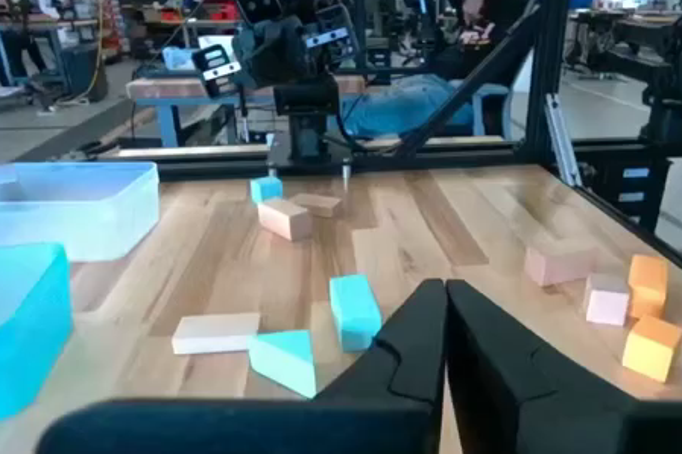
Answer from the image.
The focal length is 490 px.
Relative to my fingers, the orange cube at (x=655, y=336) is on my right.
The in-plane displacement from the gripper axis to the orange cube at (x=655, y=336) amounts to 16 cm right and 14 cm down.
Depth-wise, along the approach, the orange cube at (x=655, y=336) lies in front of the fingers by 20 cm.
